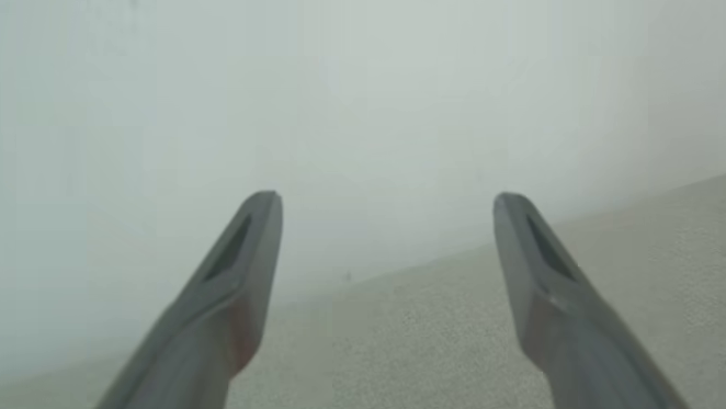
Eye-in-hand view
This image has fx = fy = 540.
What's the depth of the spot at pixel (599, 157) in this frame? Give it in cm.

The depth is 70.0 cm.

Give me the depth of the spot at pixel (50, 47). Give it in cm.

Its depth is about 44.5 cm.

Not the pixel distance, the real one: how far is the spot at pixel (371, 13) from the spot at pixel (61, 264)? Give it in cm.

Estimated: 38.9 cm.

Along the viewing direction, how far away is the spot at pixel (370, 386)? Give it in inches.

I'd estimate 13.1 in.

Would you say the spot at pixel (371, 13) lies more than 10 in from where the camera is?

Yes

